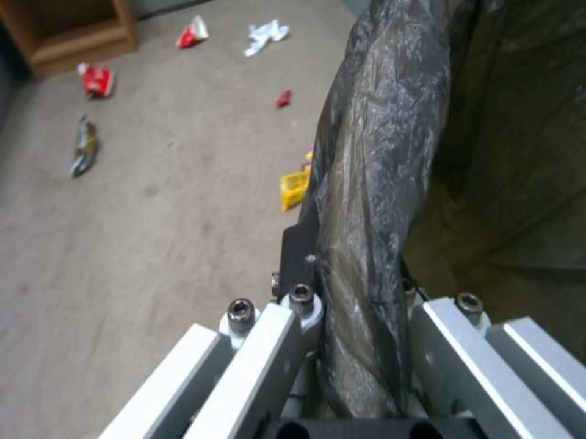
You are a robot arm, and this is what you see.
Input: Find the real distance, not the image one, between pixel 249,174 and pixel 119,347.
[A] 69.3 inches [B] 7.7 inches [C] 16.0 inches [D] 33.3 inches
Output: [C]
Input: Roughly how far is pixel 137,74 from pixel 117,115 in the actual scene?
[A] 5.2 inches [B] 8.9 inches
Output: [B]
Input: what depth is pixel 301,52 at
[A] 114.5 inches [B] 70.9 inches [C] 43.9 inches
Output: [C]
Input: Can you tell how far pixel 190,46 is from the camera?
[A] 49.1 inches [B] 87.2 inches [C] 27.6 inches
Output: [A]
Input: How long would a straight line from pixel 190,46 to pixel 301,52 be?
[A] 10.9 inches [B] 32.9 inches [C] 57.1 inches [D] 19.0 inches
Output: [D]
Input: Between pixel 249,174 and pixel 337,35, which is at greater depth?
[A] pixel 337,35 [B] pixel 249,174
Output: [A]
